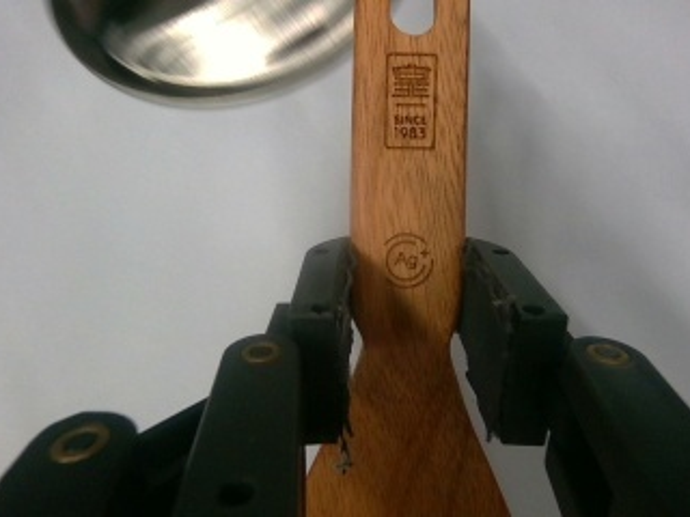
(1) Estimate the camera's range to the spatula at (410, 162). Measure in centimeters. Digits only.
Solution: 8.7
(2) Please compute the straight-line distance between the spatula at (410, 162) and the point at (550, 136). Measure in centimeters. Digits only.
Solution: 8.0
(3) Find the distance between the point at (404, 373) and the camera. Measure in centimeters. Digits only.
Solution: 9.1
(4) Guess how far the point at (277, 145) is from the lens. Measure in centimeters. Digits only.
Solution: 15.5
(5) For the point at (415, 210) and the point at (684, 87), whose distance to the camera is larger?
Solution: point at (684, 87)
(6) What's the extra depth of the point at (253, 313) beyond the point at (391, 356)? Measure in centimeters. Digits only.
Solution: 5.3
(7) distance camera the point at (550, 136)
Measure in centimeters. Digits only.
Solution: 14.4
